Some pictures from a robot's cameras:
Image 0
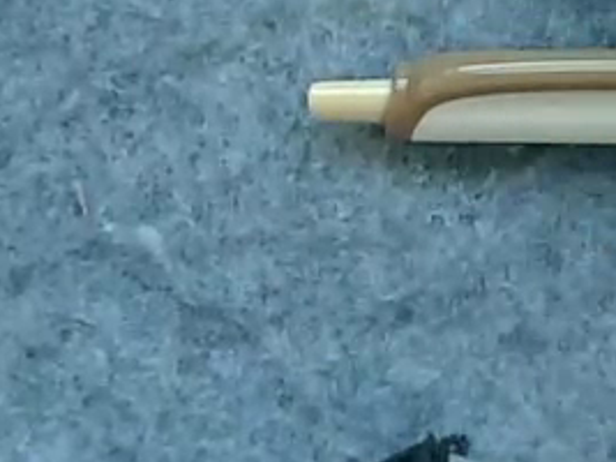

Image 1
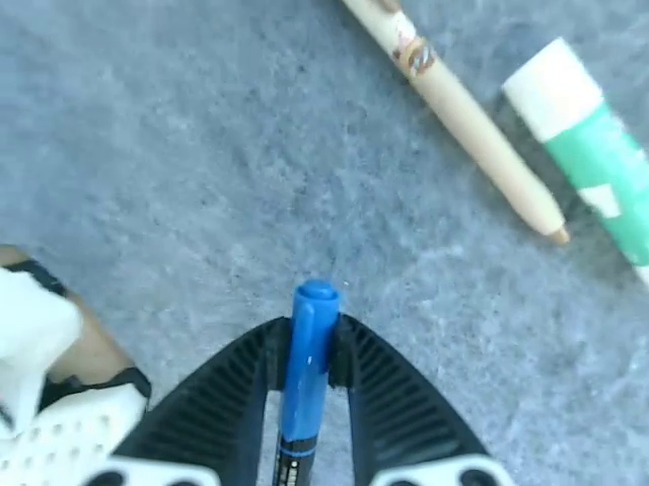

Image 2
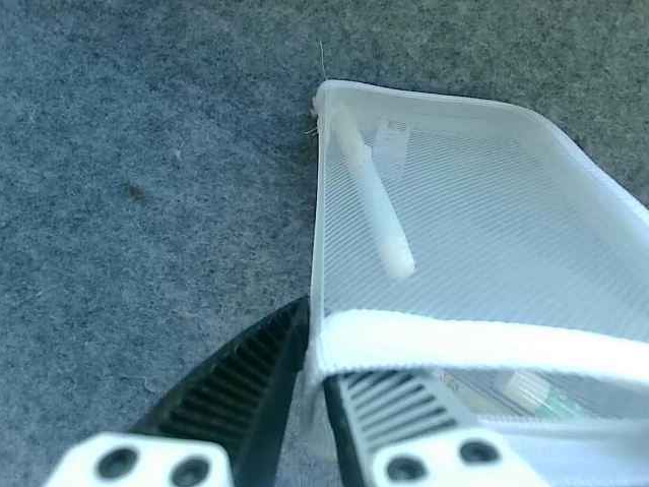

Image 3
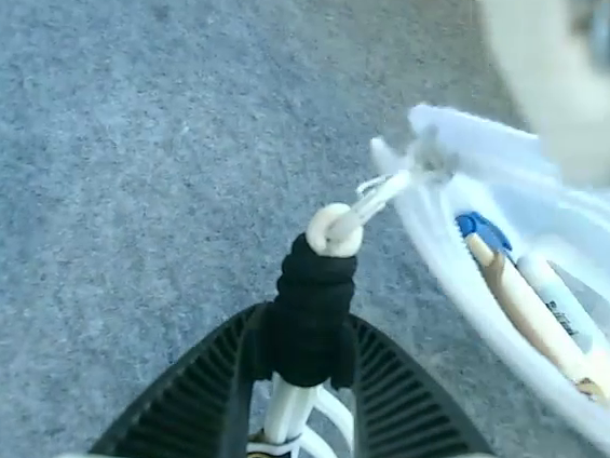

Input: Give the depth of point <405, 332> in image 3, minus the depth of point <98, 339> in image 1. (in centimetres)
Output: 8.1 cm.
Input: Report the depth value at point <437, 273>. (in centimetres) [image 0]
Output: ~17.5 cm.
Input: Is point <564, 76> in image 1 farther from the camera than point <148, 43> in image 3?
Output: No.
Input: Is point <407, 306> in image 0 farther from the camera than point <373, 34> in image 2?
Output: No.
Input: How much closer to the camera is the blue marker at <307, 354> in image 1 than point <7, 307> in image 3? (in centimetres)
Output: 7.4 cm.
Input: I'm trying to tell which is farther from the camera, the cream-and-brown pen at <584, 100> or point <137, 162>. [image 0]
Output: Point <137, 162>.
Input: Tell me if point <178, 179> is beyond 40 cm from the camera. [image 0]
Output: No.
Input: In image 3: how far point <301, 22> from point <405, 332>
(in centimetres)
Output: ~27.4 cm.
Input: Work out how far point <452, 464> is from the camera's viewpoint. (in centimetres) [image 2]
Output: ~7.0 cm.
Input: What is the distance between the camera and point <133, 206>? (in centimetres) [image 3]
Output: ~24.0 cm.
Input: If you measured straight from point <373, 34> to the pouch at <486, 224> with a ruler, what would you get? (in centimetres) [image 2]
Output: ~13.8 cm.
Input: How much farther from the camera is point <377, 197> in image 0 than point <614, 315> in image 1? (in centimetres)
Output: 3.2 cm.
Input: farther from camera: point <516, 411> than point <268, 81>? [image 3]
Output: No.
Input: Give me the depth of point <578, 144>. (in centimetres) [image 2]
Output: ~28.6 cm.
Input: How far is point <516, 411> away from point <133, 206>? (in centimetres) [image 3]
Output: ~21.4 cm.
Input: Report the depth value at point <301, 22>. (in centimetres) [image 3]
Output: ~39.8 cm.
